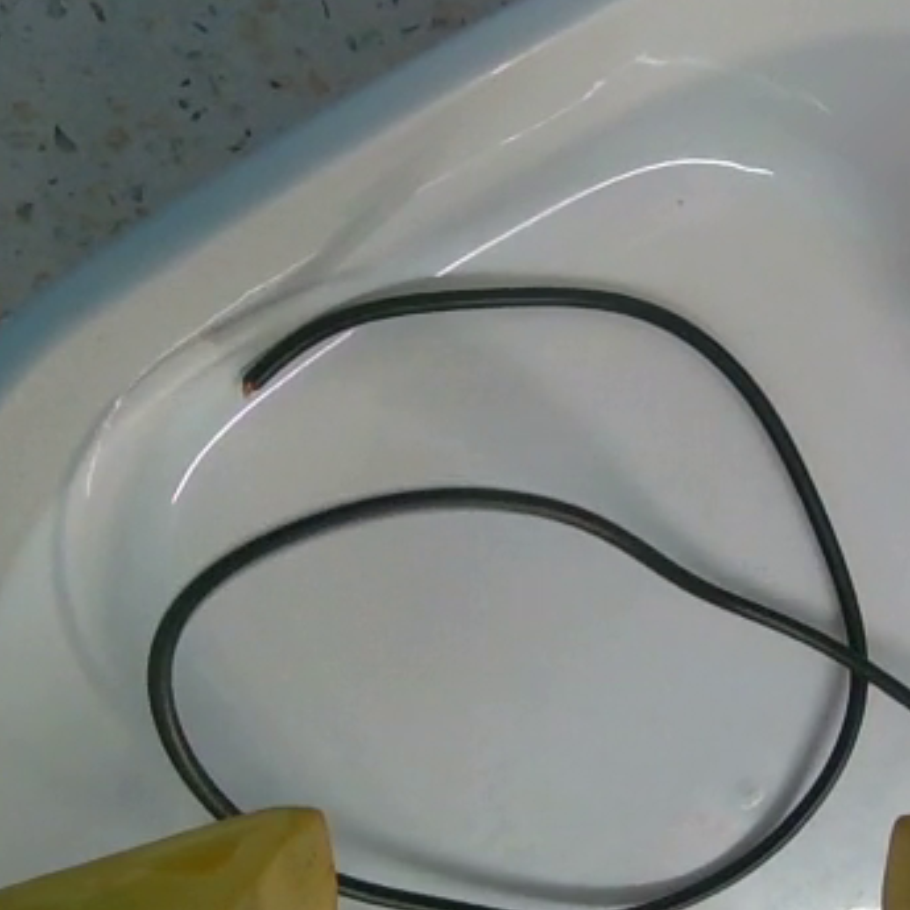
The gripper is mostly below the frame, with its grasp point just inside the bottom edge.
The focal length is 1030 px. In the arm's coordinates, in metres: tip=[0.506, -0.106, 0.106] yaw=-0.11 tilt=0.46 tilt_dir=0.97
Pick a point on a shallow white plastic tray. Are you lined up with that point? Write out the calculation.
Shallow white plastic tray: pixel (832, 125)
Where the gripper would land: (499, 660)
Gap right in the image: about 0.048 m
Gap up in the image: about 0.085 m
Image right, in the arm's axes = (cos(yaw), sin(yaw)) = (cos(-0.11), sin(-0.11)) = (0.994, -0.110)
Image up, in the arm's axes = (-sin(yaw), cos(yaw)) = (0.110, 0.994)
Move = gap right * image right + gap up * image up = 0.048 * (0.994, -0.110) + 0.085 * (0.110, 0.994) = (0.057, 0.079) m
Goal = tip + move = (0.506, -0.106) + (0.057, 0.079) = (0.563, -0.027) m
Length of the move = sqrt(0.057^2 + 0.079^2) = 0.097 m
Lined up (within 0.02 m)? 0.097 >= 0.02, so no
